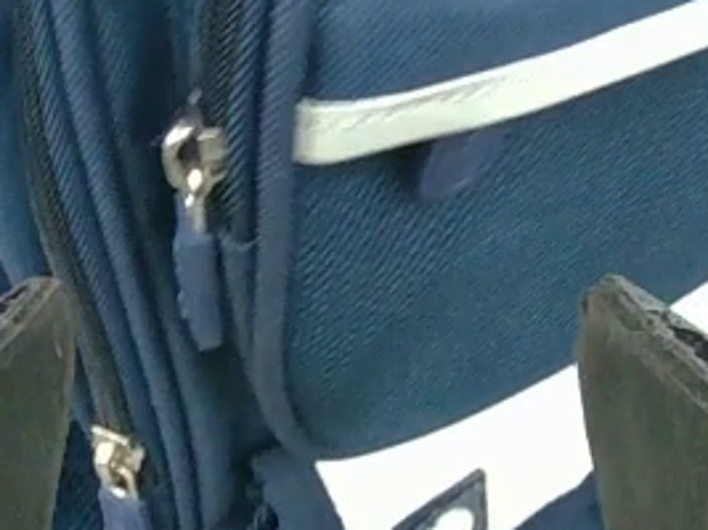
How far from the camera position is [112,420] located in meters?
0.210

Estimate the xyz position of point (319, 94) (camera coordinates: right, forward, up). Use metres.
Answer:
(-0.005, 0.147, 0.022)

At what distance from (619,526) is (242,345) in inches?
2.94

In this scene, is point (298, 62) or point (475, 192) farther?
point (475, 192)

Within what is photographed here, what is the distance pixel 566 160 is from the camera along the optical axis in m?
0.188

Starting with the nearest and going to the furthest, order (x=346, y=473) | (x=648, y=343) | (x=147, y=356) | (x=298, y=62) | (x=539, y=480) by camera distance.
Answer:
1. (x=648, y=343)
2. (x=298, y=62)
3. (x=147, y=356)
4. (x=346, y=473)
5. (x=539, y=480)

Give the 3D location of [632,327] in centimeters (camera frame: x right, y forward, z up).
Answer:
(3.0, 12.5, -0.7)

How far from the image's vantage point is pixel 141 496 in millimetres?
224

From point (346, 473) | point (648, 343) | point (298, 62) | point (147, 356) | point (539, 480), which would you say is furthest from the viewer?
point (539, 480)

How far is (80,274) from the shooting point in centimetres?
18.2

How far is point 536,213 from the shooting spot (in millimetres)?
193

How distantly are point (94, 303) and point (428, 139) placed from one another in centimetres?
6.3

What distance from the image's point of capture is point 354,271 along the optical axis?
176 millimetres

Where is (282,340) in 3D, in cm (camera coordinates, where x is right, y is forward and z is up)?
(-1.1, 17.9, -1.1)

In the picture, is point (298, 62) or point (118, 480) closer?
point (298, 62)

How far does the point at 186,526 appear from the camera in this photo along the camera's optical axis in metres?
0.233

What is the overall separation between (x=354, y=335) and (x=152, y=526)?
0.239ft

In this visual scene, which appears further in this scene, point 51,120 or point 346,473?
point 346,473

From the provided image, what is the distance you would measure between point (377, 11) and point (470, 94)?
0.019 meters

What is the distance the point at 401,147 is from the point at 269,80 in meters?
0.026

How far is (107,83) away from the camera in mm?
160

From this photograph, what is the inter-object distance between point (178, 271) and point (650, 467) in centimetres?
8.3

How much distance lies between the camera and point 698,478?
0.334 feet
